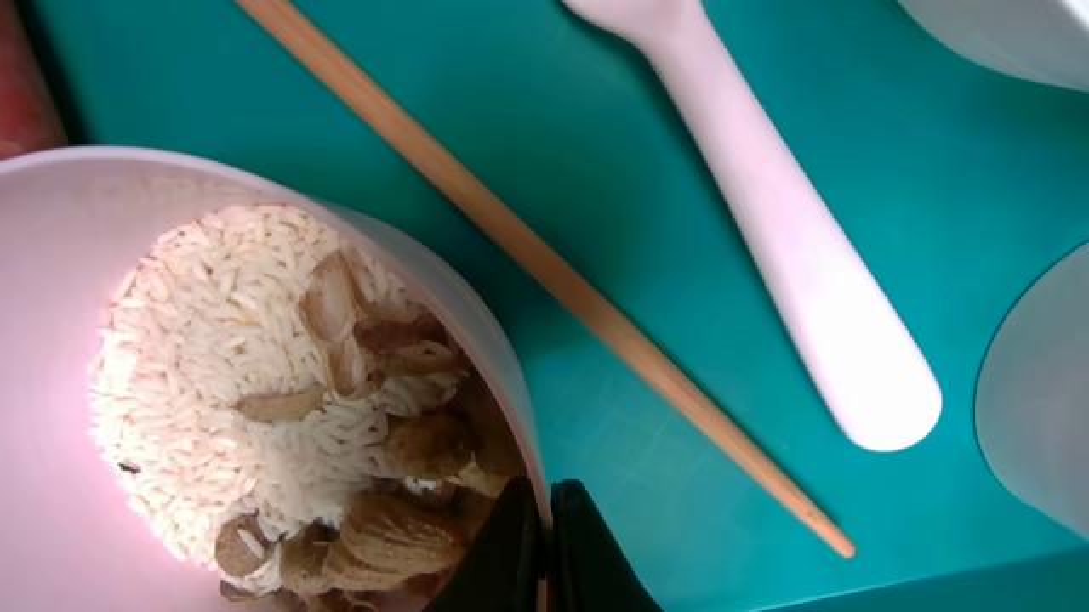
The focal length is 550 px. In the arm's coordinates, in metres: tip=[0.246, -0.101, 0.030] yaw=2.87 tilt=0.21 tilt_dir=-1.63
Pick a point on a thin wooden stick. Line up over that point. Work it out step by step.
Thin wooden stick: at (667, 376)
Where the gripper would land: (549, 407)
Offset right in the picture ≈ 0.027 m
Offset up in the picture ≈ 0.010 m
Picture right, in the arm's axes = (cos(yaw), sin(yaw)) = (cos(2.87), sin(2.87)) = (-0.963, 0.268)
Picture up, in the arm's axes = (-sin(yaw), cos(yaw)) = (-0.268, -0.963)
Move = offset right × picture right + offset up × picture up = 0.027 × (-0.963, 0.268) + 0.010 × (-0.268, -0.963) = (-0.029, -0.002) m
New position = tip + move = (0.246, -0.101) + (-0.029, -0.002) = (0.217, -0.103) m
Distance to move = √((-0.029)² + (-0.002)²) = 0.029 m
Already lined up (within 0.02 m)? 0.029 ≥ 0.02, so no
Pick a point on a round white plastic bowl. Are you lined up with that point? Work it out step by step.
Round white plastic bowl: at (92, 198)
Where the gripper would land: (549, 407)
Offset right in the picture ≈ -0.075 m
Offset up in the picture ≈ 0.050 m
Picture right, in the arm's axes = (cos(yaw), sin(yaw)) = (cos(2.87), sin(2.87)) = (-0.963, 0.268)
Picture up, in the arm's axes = (-sin(yaw), cos(yaw)) = (-0.268, -0.963)
Move = offset right × picture right + offset up × picture up = -0.075 × (-0.963, 0.268) + 0.050 × (-0.268, -0.963) = (0.059, -0.068) m
New position = tip + move = (0.246, -0.101) + (0.059, -0.068) = (0.305, -0.169) m
Distance to move = √(0.059² + (-0.068)²) = 0.090 m
Lined up (within 0.02 m)? 0.090 ≥ 0.02, so no
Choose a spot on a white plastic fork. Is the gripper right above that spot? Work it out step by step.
White plastic fork: at (863, 359)
Where the gripper would land: (549, 407)
Offset right in the picture ≈ 0.069 m
Offset up in the picture ≈ 0.016 m
Picture right, in the arm's axes = (cos(yaw), sin(yaw)) = (cos(2.87), sin(2.87)) = (-0.963, 0.268)
Picture up, in the arm's axes = (-sin(yaw), cos(yaw)) = (-0.268, -0.963)
Move = offset right × picture right + offset up × picture up = 0.069 × (-0.963, 0.268) + 0.016 × (-0.268, -0.963) = (-0.071, 0.003) m
New position = tip + move = (0.246, -0.101) + (-0.071, 0.003) = (0.175, -0.098) m
Distance to move = √((-0.071)² + 0.003²) = 0.071 m
Lined up (within 0.02 m)? 0.071 ≥ 0.02, so no
